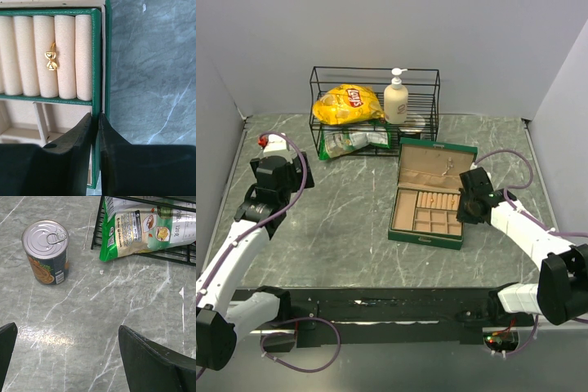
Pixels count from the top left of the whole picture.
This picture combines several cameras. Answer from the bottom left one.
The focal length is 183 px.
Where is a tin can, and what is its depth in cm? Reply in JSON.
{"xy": [45, 252], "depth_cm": 28.2}
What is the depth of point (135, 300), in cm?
37.7
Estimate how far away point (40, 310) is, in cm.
36.5
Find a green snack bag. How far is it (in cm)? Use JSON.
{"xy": [149, 228], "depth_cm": 31.7}
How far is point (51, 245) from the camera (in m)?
0.286
